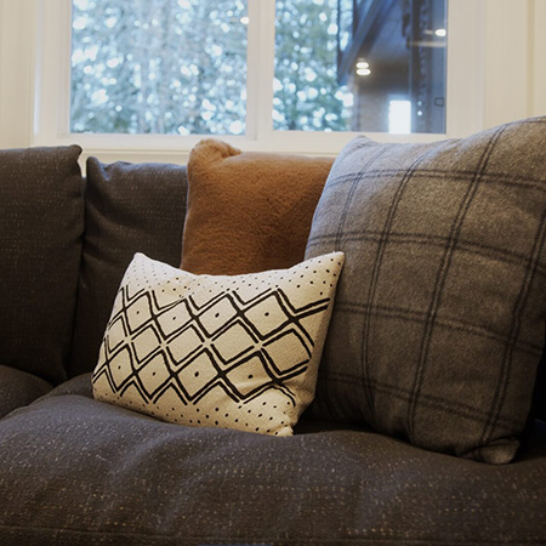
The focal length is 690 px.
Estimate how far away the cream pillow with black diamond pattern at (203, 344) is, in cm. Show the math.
Edges: (101, 344), (325, 344)
Actual span ≈ 32.1 cm
Span in the image = 325 − 101 = 224 px
Depth = focal length × actual span ÷ span in the image = 690 × 32.1 ÷ 224 = 98.9 cm
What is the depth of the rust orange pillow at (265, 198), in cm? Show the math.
Edges: (186, 163), (333, 162)
Actual span ≈ 27.2 cm
Span in the image = √((333 − 186)² + (163 − 162)²) = 147 px
Depth = focal length × actual span ÷ span in the image = 690 × 27.2 ÷ 147 = 127.7 cm
